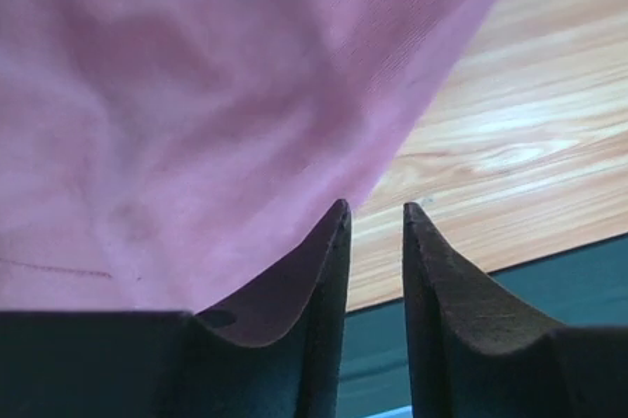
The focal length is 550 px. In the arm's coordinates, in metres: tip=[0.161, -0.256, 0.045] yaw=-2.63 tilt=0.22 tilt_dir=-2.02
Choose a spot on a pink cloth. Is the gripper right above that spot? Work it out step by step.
Pink cloth: at (198, 7)
Where the gripper would land: (356, 134)
Gap right in the image ≈ -0.038 m
Gap up in the image ≈ 0.049 m
Image right, in the arm's axes = (cos(yaw), sin(yaw)) = (cos(-2.63), sin(-2.63)) = (-0.872, -0.490)
Image up, in the arm's axes = (-sin(yaw), cos(yaw)) = (0.490, -0.872)
Move = gap right · image right + gap up · image up = -0.038 · (-0.872, -0.490) + 0.049 · (0.490, -0.872) = (0.057, -0.024) m
Goal = tip + move = (0.161, -0.256) + (0.057, -0.024) = (0.218, -0.280) m
Length of the move = √(0.057² + (-0.024)²) = 0.062 m
Lined up (within 0.02 m)? 0.062 ≥ 0.02, so no
